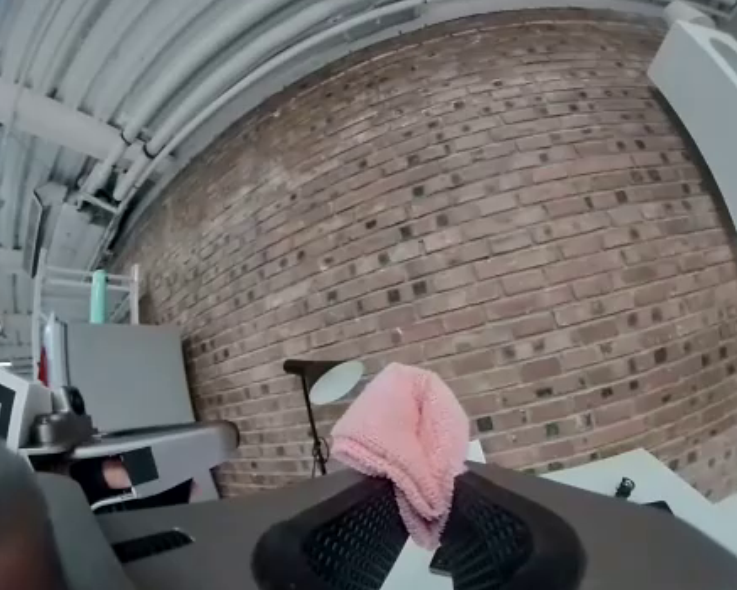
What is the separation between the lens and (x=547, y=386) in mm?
510

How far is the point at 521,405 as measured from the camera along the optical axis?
0.530 m

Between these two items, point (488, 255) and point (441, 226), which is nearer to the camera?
point (488, 255)

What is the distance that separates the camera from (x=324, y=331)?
0.793m

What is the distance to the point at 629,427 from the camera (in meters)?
0.385

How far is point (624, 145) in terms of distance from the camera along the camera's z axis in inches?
19.78

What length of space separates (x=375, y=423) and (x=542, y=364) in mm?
634

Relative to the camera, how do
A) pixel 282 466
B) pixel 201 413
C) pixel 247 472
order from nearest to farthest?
pixel 282 466 < pixel 247 472 < pixel 201 413

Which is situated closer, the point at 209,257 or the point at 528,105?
the point at 528,105

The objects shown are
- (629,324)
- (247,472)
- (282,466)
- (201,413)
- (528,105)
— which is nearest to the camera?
(629,324)

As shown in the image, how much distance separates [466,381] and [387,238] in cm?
46.8

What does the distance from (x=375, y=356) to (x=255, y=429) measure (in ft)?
1.878

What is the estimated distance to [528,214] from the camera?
601 mm

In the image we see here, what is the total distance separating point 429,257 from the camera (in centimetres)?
69.5

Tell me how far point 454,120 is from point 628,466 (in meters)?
1.118

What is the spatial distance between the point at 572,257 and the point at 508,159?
348 millimetres

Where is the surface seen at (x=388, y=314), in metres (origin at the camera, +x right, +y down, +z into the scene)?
(0.056, 0.055, 0.717)

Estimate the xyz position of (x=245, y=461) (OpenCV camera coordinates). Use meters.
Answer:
(-0.525, 0.634, 0.875)

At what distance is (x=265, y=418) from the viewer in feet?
2.790

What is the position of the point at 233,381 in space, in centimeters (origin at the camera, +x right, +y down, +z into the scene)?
(-53.7, 31.8, 93.5)

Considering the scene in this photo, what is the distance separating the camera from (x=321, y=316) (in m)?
0.805

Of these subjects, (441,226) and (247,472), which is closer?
(441,226)

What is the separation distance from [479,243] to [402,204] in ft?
0.857
